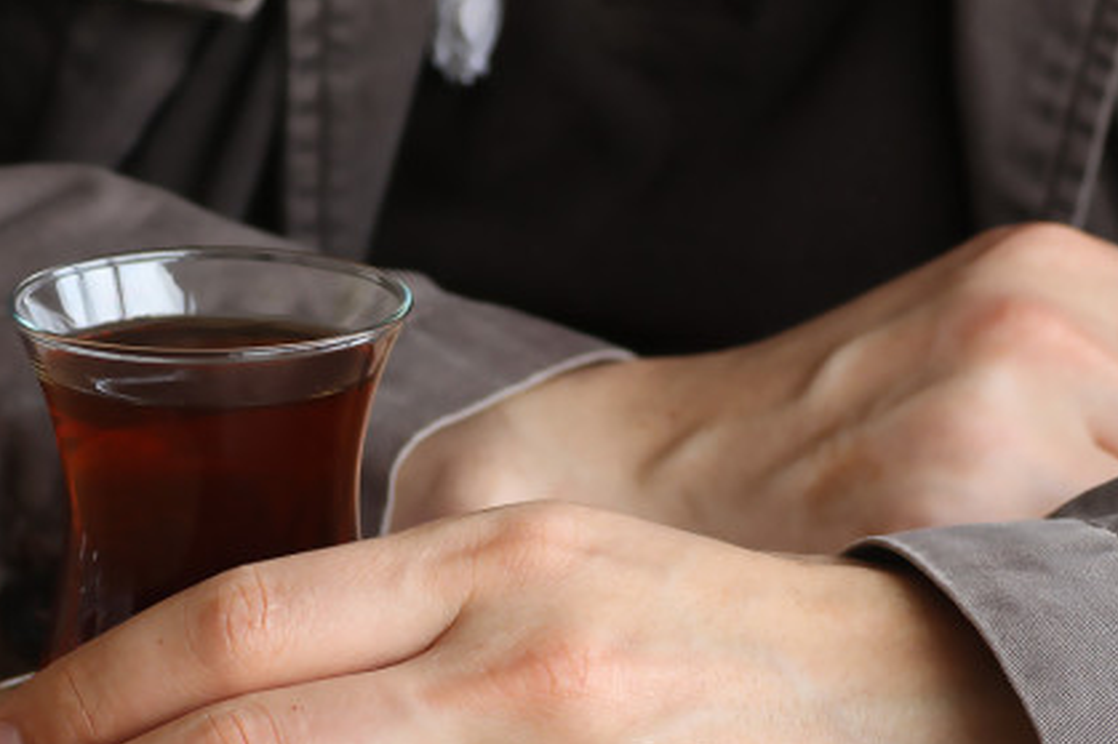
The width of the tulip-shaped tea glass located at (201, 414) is 6.9cm.
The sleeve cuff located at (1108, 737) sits 49.6cm from the camera.
